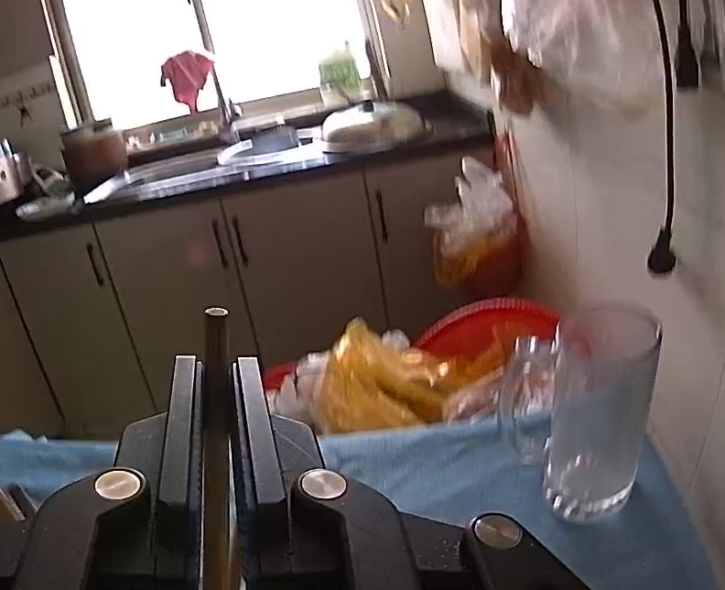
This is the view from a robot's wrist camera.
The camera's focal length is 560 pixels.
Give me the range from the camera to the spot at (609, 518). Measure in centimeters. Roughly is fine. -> Depth: 40 centimeters.
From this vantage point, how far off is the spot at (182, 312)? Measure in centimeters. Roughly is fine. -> It's about 152 centimeters away.
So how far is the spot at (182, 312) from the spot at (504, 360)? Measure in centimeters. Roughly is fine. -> That's roughly 97 centimeters.
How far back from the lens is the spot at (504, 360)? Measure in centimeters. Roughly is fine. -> The camera is 90 centimeters from the spot at (504, 360).
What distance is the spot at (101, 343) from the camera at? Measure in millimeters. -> 1570 millimeters.
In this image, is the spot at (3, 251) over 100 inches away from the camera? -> no
